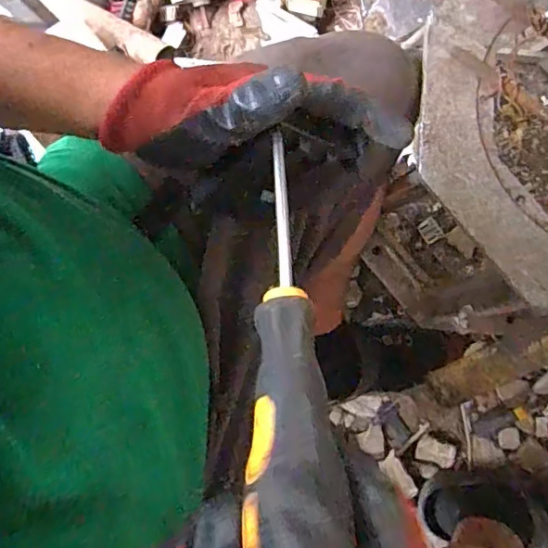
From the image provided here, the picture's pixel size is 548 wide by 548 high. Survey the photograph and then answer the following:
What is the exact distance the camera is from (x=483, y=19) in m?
0.47

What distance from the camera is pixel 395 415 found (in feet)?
2.81

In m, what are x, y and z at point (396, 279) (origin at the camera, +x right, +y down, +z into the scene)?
(0.193, 0.000, 0.812)

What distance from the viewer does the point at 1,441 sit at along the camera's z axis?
0.851 ft

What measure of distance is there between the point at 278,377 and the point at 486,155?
0.39 m

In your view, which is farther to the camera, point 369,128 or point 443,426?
point 443,426

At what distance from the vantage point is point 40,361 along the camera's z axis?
0.28 m

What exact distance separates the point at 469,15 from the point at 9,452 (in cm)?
50.9

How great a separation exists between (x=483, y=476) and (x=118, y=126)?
2.527 ft

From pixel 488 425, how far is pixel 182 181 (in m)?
0.64

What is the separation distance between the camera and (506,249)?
0.48m

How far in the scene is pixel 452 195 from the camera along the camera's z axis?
481mm

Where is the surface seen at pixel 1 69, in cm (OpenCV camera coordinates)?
(-15.3, -11.8, 29.0)

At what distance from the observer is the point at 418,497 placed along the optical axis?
2.715 ft

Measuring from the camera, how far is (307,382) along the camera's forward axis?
187 mm

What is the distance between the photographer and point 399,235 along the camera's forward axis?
2.783ft

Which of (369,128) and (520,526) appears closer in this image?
(369,128)

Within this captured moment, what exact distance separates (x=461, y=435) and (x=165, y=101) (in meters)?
0.74

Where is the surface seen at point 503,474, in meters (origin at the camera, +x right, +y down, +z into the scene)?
(0.345, 0.282, 0.825)

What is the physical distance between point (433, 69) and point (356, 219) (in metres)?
0.17
